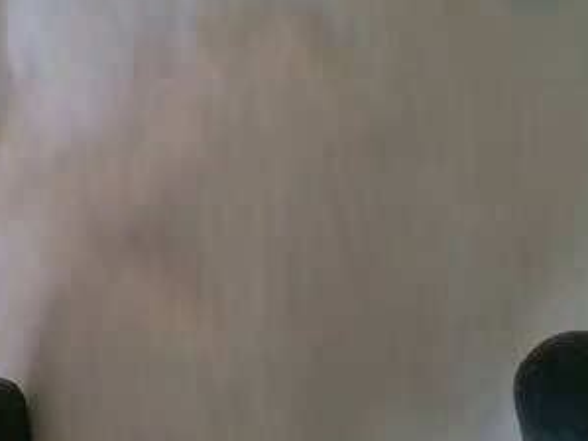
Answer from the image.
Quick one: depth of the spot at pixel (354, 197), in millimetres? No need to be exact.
103 millimeters

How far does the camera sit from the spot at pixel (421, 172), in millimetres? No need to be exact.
107 millimeters

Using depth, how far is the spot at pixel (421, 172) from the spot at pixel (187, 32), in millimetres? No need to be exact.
37 millimeters

